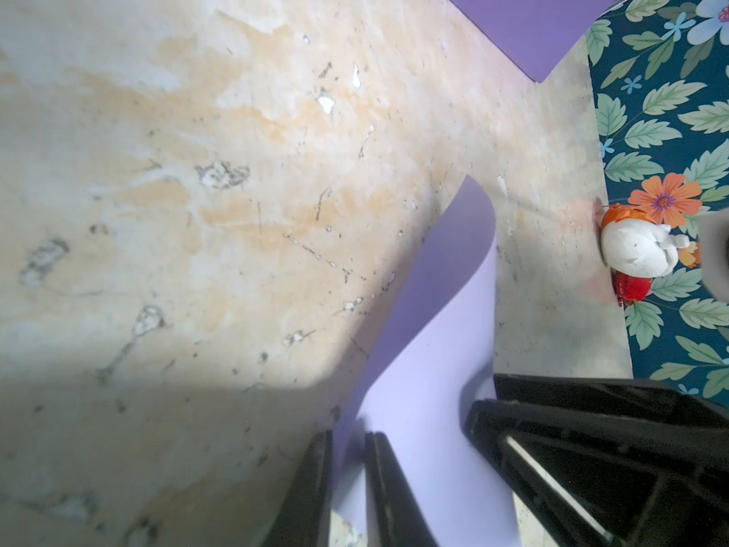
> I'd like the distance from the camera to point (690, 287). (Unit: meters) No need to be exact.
~0.46 meters
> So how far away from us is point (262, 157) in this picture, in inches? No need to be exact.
~3 inches
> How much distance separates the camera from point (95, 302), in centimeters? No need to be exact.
~6 centimeters
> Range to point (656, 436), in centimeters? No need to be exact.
~9 centimeters
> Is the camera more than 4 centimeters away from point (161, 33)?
yes
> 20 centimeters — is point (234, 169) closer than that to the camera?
yes
